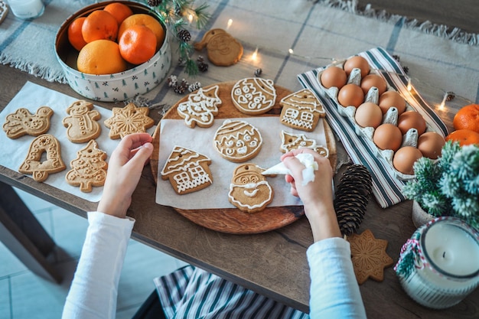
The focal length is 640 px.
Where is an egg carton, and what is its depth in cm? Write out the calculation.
Position in the image: (386, 118)
Edges: (327, 66), (413, 177)
Size in the image = sqrt((413 - 327)^2 + (177 - 66)^2) = 140 px
Real size: about 23.6 cm
Depth = focal length * real size / size in the image = 640 * 23.6 / 140 = 107.9 cm
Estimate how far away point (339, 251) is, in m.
0.938
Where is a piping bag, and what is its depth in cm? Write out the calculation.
Position in the image: (305, 171)
Edges: (262, 173), (317, 166)
Size in the image = sqrt((317 - 262)^2 + (173 - 166)^2) = 55 px
Real size: about 8.7 cm
Depth = focal length * real size / size in the image = 640 * 8.7 / 55 = 101.2 cm
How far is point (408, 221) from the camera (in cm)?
101.8
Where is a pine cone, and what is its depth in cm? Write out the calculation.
Position in the image: (352, 198)
Edges: (346, 235), (358, 164)
Size in the image = sqrt((358 - 346)^2 + (235 - 164)^2) = 72 px
Real size: about 11.2 cm
Depth = focal length * real size / size in the image = 640 * 11.2 / 72 = 99.6 cm
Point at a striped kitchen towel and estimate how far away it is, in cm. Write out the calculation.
Position in the image: (360, 144)
Edges: (359, 53), (391, 205)
Size in the image = sqrt((391 - 359)^2 + (205 - 53)^2) = 155 px
Real size: about 26.8 cm
Depth = focal length * real size / size in the image = 640 * 26.8 / 155 = 110.7 cm
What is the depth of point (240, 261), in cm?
98.0
